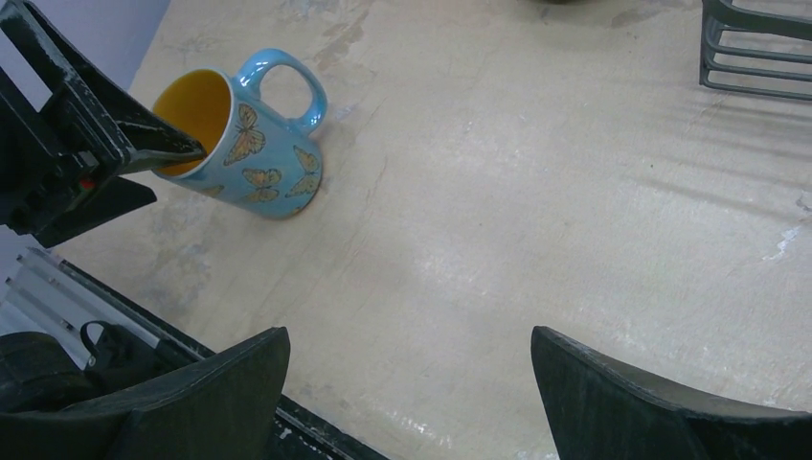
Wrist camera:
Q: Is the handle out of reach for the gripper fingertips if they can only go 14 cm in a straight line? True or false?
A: true
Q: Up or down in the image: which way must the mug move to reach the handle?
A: up
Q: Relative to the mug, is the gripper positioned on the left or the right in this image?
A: right
